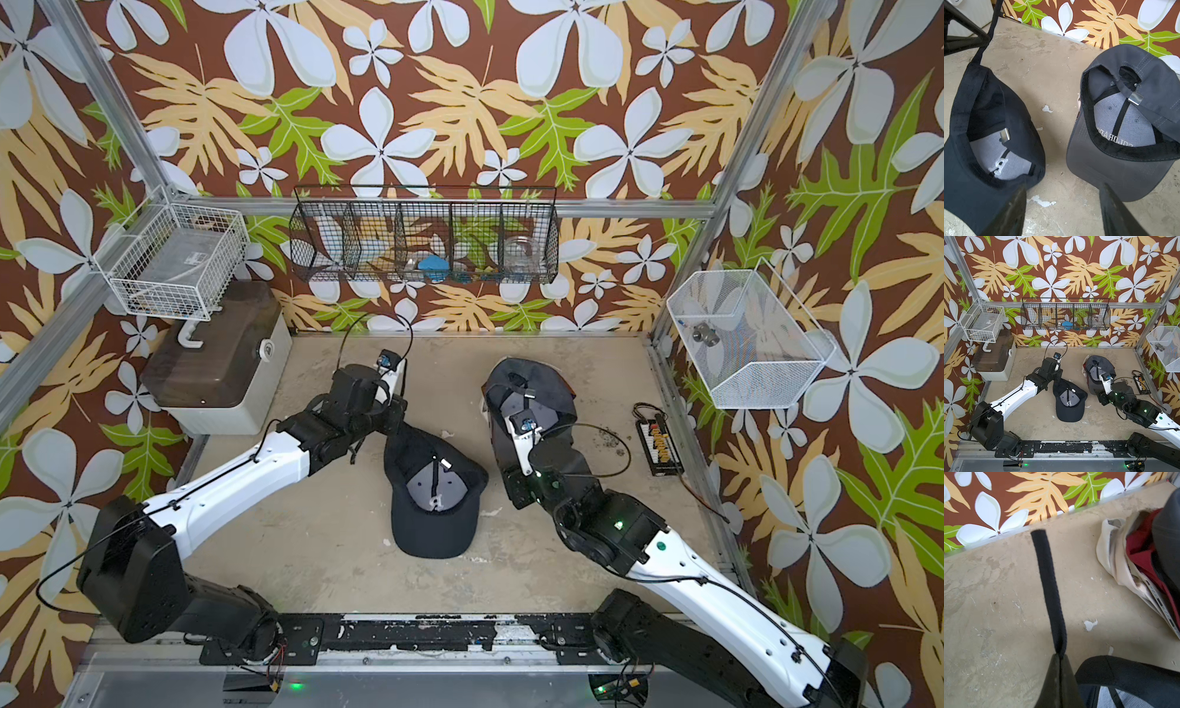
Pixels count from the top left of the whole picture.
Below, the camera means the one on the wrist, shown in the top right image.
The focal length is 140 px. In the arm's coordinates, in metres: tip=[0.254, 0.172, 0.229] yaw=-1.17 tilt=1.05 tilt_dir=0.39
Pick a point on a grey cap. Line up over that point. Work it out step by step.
Grey cap: at (1131, 120)
Spot straight below the gripper: (1059, 205)
Error right in the picture ≈ 0.156 m
Error up in the picture ≈ 0.150 m
Picture right, in the arm's axes = (cos(yaw), sin(yaw)) = (cos(-1.17), sin(-1.17)) = (0.390, -0.921)
Picture up, in the arm's axes = (-sin(yaw), cos(yaw)) = (0.921, 0.390)
Move = error right × picture right + error up × picture up = 0.156 × (0.390, -0.921) + 0.150 × (0.921, 0.390) = (0.199, -0.085) m
Target = tip + move = (0.254, 0.172) + (0.199, -0.085) = (0.453, 0.087) m
Length of the move = √(0.199² + (-0.085)²) = 0.216 m
Lined up before moving (within 0.02 m)? 0.216 ≥ 0.02, so no
